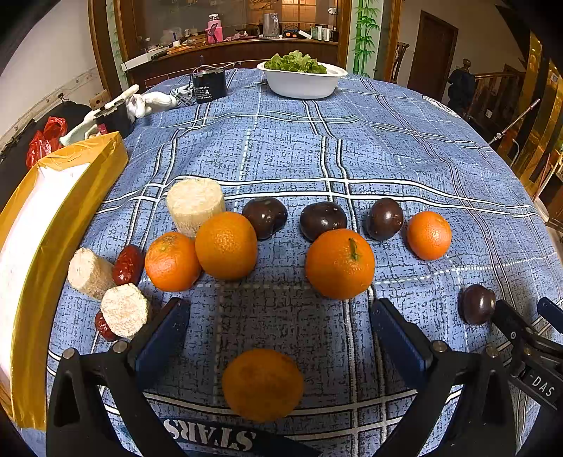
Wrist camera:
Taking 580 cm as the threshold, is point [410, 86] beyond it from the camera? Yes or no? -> no
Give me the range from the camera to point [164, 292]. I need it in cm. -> It's roughly 11.0 cm from the lens.
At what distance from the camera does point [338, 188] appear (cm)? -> 16.0 cm, roughly.
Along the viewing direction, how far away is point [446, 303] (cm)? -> I'd say 10.5 cm.
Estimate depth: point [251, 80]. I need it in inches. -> Around 13.7 in.
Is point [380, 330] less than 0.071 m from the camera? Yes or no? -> no
